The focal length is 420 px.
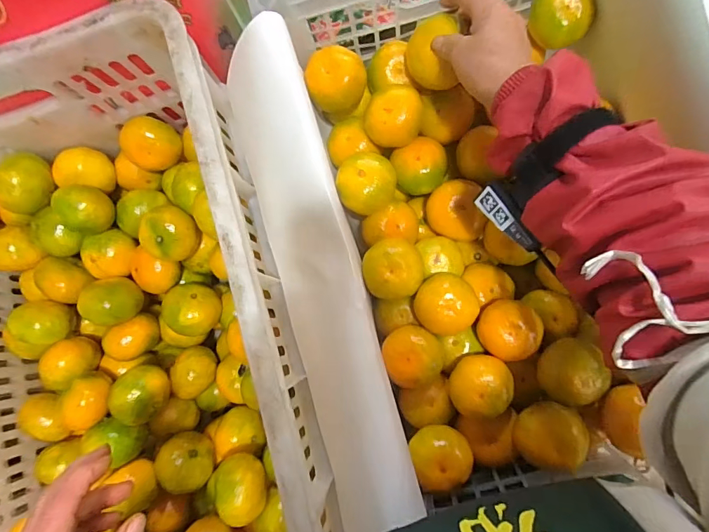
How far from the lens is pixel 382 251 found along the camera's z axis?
425 mm

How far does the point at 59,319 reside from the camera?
0.506 meters

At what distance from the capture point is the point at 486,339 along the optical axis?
42.1cm

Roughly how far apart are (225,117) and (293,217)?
0.156m

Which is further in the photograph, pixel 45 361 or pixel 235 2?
pixel 45 361

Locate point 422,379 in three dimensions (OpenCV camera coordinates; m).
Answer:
(0.068, 0.112, 0.417)

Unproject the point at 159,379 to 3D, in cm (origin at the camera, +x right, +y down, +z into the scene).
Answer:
(-22.5, 13.1, 48.6)

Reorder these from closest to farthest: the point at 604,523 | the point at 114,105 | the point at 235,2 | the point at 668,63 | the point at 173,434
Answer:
1. the point at 604,523
2. the point at 668,63
3. the point at 235,2
4. the point at 114,105
5. the point at 173,434

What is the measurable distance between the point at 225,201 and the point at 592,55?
411mm

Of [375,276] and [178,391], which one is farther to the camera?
[178,391]

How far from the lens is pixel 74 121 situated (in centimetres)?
47.1

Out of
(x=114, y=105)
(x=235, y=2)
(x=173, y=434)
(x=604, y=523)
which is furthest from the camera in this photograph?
(x=173, y=434)

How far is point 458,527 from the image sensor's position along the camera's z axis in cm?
24.9

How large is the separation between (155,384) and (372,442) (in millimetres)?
286

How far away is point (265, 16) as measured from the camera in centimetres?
35.7

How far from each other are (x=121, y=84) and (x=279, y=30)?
0.624ft

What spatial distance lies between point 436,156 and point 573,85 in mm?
171

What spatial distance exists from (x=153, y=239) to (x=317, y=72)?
250 millimetres

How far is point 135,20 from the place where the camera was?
0.362 meters

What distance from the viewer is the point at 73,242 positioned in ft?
1.674

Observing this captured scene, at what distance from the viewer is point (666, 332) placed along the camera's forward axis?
0.770ft

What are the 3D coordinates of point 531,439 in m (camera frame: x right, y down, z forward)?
(0.165, 0.162, 0.394)

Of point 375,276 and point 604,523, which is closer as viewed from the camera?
point 604,523
